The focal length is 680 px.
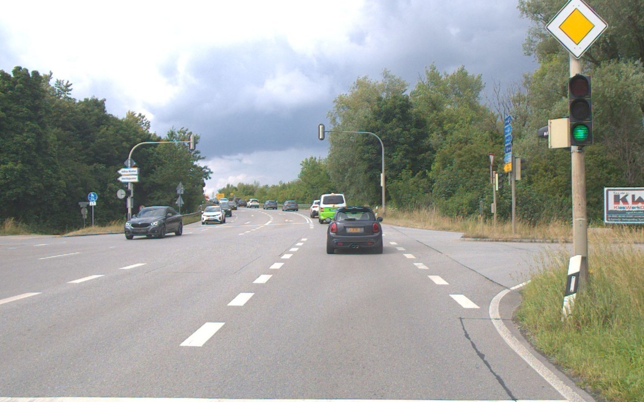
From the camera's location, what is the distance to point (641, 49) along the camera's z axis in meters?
41.2

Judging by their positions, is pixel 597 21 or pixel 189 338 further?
pixel 597 21

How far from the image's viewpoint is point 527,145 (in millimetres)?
41544

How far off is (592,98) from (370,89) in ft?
118

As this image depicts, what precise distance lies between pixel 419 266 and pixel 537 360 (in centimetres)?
997

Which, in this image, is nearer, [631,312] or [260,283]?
[631,312]

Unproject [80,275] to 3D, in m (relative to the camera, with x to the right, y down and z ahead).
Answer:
(-5.29, 1.56, 15.11)

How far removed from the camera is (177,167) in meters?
77.0

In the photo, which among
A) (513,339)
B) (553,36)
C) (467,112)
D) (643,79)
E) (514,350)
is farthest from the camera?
(467,112)

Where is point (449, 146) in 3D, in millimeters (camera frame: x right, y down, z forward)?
(11131, -4563, 58843)

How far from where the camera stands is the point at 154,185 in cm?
7806

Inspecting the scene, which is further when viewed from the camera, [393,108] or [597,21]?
[393,108]

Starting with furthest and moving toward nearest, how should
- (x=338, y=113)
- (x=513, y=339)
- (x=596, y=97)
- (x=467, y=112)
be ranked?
(x=338, y=113)
(x=467, y=112)
(x=596, y=97)
(x=513, y=339)

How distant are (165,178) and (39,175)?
27.4 m

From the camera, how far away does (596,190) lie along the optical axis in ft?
122

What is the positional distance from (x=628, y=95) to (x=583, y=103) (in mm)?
2552

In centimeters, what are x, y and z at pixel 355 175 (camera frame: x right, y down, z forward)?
(345, -255, 7015)

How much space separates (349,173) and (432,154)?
1306cm

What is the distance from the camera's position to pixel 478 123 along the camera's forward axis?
69367 millimetres

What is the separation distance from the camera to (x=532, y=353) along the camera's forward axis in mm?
7100

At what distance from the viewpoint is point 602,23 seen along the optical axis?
8793 mm

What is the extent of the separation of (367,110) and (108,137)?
28.5 m

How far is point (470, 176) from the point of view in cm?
4687
